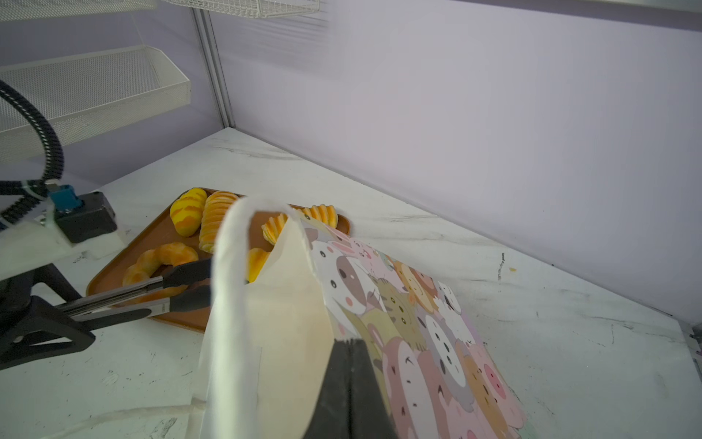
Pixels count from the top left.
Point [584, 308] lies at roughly 16.6 in from the camera.
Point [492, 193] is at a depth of 19.5 in.
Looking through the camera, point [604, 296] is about 17.2 in away.
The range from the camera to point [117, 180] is 22.9 in.
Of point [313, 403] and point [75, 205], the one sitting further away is point [75, 205].
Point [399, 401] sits 4.6 in from the camera.
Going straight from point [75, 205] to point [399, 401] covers 11.6 in.
